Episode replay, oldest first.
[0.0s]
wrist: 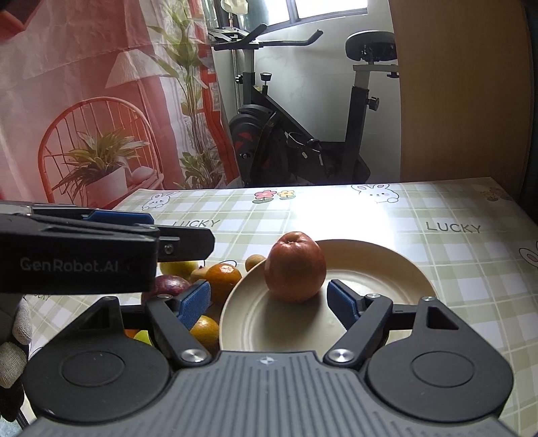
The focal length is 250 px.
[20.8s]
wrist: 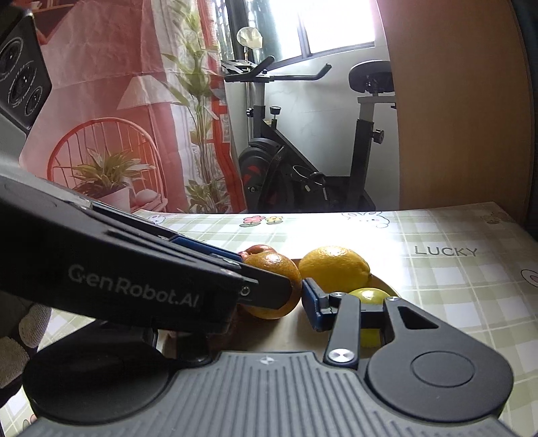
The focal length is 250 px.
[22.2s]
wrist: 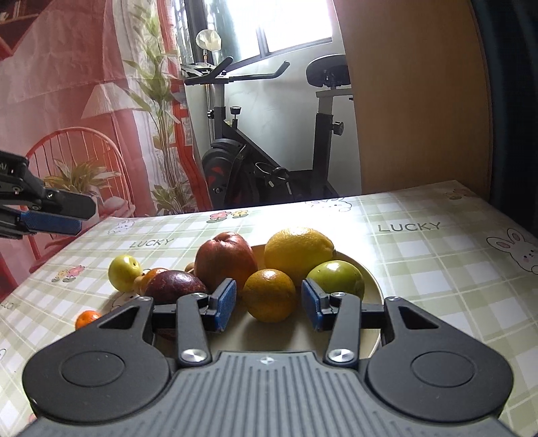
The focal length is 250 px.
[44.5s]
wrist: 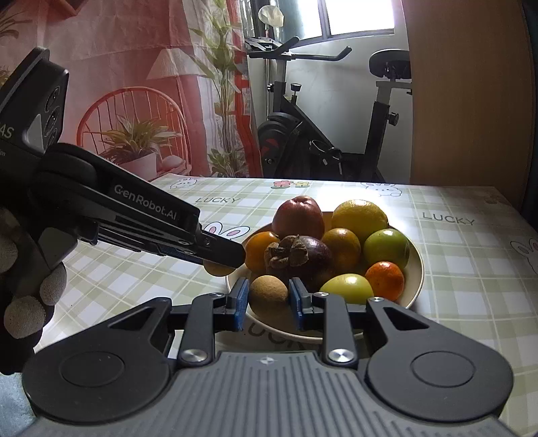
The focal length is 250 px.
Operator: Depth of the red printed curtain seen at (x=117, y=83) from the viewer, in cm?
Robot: Approximately 61.8 centimeters.
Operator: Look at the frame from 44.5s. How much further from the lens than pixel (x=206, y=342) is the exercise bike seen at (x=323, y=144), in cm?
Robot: Approximately 88.8 centimeters.
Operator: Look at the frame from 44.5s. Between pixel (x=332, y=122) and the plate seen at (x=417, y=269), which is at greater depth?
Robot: Pixel (x=332, y=122).
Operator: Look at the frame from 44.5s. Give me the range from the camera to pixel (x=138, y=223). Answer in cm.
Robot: Approximately 10.1 centimeters.
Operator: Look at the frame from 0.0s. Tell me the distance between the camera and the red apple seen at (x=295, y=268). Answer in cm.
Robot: Approximately 21.6 centimeters.
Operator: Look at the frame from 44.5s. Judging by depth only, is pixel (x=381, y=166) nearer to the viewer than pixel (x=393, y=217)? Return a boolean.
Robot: False
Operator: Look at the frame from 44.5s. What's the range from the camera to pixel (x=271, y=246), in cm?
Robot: Approximately 21.1 centimeters.
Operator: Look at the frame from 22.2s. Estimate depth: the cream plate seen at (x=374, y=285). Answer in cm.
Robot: Approximately 18.0 centimeters.
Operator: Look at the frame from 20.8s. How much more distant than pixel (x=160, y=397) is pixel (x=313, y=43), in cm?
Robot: Approximately 119.0 centimeters.
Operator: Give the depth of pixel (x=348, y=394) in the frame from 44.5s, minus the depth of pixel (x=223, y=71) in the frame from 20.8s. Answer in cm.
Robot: -103.7 centimeters.
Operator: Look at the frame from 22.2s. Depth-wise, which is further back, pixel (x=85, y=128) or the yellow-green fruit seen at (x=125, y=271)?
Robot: Pixel (x=85, y=128).
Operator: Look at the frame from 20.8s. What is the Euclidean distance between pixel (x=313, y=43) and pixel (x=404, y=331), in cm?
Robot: Approximately 163.2 centimeters.
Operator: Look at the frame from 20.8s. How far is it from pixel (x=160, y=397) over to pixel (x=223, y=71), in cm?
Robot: Approximately 131.4 centimeters.
